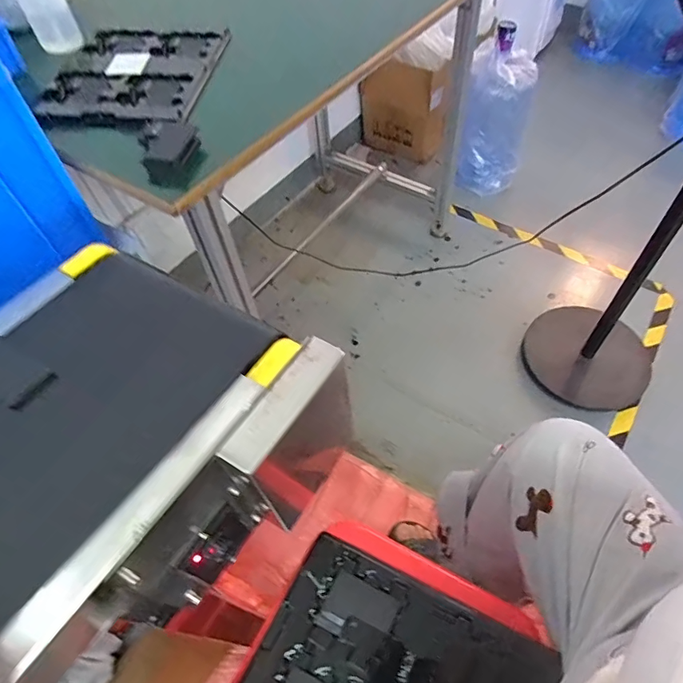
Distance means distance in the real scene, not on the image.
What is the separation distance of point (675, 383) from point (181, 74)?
1918 millimetres

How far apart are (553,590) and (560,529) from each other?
0.068 meters

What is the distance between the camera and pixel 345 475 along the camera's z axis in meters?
1.100

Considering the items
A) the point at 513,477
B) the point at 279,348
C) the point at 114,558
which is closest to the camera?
the point at 114,558

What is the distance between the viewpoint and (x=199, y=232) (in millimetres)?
704

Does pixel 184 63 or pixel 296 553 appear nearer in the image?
pixel 184 63

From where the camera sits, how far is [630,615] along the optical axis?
417 mm

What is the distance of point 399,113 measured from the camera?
1764 mm

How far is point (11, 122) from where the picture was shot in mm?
518

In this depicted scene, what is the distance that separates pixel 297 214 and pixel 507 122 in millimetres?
766

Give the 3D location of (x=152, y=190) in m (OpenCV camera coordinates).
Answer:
(-0.233, -0.188, 0.622)

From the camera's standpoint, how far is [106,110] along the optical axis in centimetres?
66.2

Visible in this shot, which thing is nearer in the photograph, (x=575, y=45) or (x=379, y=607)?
(x=379, y=607)

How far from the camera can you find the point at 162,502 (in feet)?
1.068

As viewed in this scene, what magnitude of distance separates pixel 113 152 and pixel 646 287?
147.0 cm

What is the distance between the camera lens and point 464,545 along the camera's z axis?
0.654 metres

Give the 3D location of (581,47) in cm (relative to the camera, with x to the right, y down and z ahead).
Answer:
(108.8, -131.6, 207.4)

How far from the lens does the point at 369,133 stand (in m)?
1.899

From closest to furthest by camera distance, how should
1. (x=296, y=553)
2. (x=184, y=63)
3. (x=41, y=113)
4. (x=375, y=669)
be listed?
(x=375, y=669) < (x=41, y=113) < (x=184, y=63) < (x=296, y=553)

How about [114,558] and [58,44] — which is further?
[58,44]

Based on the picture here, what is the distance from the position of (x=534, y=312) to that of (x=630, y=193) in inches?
20.93

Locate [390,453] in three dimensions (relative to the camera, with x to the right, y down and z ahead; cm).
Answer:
(12.6, 28.2, 114.9)

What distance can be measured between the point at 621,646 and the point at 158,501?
38.2 centimetres
